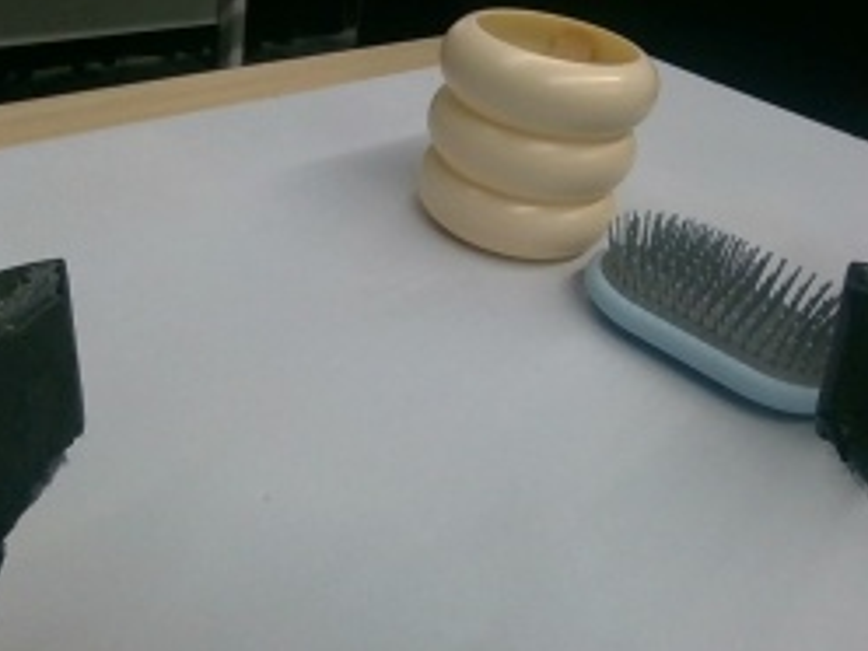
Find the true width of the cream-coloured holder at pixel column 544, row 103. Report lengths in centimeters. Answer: 9.4 cm
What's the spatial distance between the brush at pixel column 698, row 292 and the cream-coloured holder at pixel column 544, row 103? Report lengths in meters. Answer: 0.103 m
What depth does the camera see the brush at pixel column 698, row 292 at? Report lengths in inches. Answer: 12.7 in
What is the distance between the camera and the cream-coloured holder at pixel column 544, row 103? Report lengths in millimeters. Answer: 324 mm
